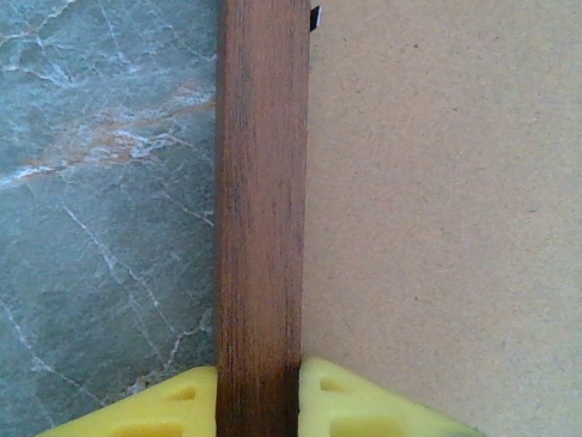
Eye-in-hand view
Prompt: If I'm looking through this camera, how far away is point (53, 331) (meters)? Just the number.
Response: 0.090

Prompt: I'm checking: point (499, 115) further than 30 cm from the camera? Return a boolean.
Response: False

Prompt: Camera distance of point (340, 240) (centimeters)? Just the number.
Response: 10.3

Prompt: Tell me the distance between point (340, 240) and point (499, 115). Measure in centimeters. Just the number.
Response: 4.6

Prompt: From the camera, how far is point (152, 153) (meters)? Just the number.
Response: 0.092

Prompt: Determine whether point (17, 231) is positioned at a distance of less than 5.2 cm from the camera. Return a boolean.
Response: False

